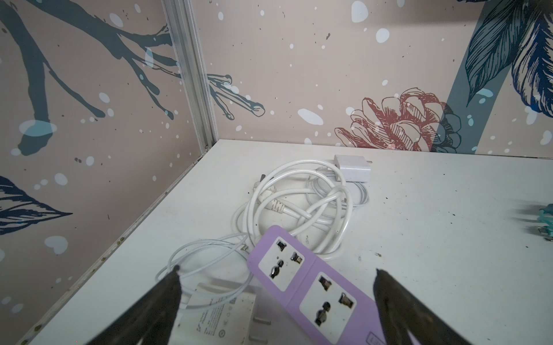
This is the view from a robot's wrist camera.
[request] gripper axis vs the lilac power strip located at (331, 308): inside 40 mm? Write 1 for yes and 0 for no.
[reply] 0
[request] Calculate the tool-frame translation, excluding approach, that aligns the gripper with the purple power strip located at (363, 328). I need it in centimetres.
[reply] right 6.6 cm, then down 7.8 cm
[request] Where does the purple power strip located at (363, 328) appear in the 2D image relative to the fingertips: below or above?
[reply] below
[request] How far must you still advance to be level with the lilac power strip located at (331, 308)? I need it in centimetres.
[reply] 2.8 cm
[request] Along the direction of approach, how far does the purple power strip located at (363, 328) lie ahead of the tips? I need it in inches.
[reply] 0.6 in
